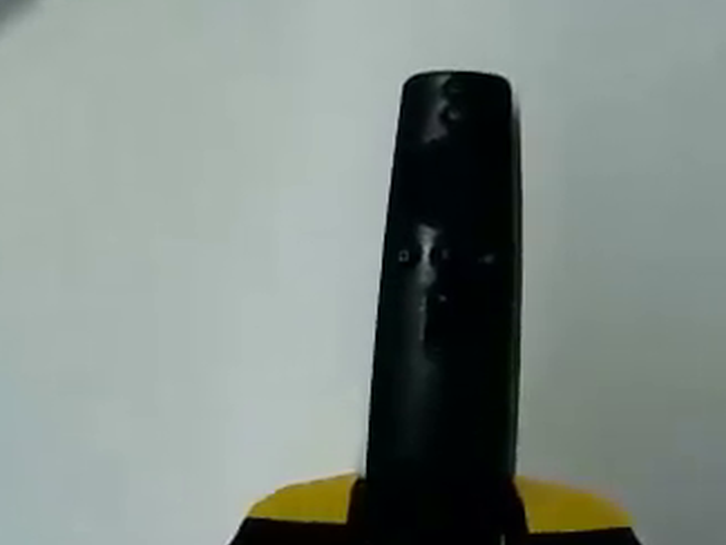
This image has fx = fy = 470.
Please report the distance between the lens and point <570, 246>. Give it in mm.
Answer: around 137 mm
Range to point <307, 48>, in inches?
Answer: around 7.1 in
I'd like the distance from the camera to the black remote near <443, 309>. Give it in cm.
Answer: around 11.7 cm
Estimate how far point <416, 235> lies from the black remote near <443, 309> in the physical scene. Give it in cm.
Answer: around 2.1 cm
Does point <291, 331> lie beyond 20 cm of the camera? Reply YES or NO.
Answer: NO
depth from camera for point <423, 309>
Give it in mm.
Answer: around 118 mm
